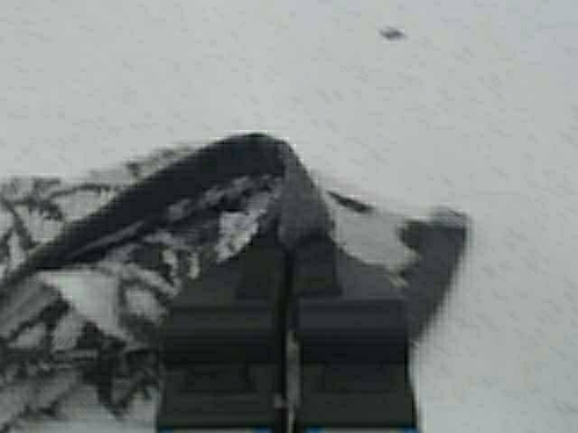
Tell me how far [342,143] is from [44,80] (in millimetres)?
179

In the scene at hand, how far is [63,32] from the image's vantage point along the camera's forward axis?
1.142 ft

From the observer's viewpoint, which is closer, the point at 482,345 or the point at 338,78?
the point at 482,345

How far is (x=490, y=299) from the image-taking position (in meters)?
0.21

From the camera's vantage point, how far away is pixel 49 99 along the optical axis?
31.5cm

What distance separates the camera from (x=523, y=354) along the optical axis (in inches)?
7.93

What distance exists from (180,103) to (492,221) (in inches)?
6.50

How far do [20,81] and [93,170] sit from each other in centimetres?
9.3

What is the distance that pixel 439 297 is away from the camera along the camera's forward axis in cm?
21.6

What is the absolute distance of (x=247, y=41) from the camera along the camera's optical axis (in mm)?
317

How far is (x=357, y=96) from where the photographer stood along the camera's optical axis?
0.28m

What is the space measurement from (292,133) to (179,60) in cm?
8.8

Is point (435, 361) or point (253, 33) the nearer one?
point (435, 361)

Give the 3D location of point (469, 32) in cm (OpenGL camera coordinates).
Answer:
(8.1, 8.9, -29.6)

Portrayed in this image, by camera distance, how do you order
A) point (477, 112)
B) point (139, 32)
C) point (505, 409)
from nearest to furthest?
1. point (505, 409)
2. point (477, 112)
3. point (139, 32)

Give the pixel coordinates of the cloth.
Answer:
(108, 271)

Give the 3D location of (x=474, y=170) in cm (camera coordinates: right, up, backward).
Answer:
(6.9, 1.5, -24.8)

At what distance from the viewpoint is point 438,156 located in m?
0.25
